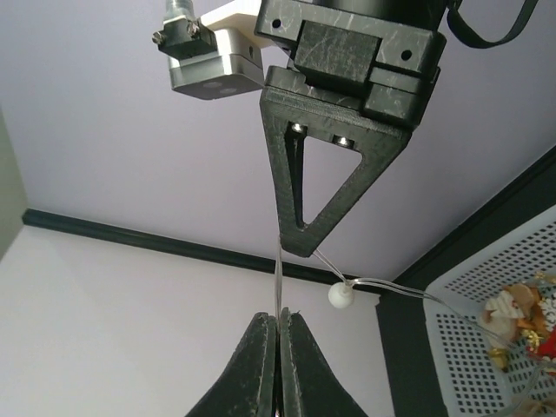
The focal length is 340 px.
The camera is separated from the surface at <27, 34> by 0.499 m.
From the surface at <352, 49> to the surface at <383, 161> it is 0.047 m.
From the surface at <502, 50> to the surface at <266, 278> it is 0.696 m.
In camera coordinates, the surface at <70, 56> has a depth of 0.522 m.
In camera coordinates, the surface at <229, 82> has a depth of 0.174 m.
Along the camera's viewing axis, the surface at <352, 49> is 0.113 m out.
